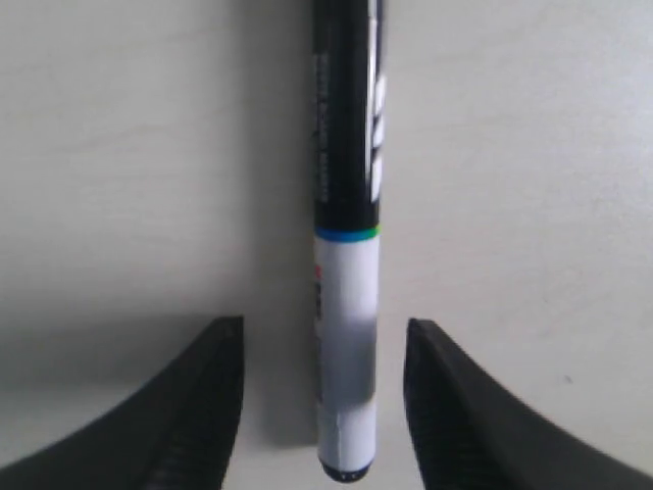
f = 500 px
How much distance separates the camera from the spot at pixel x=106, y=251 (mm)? Roughly 113 mm
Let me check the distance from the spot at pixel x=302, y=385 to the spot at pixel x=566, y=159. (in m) Roughly 0.089 m
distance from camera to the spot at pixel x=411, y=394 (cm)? Roughly 11.3 cm
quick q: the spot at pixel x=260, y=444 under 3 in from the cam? No
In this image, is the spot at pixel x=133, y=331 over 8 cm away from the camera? Yes
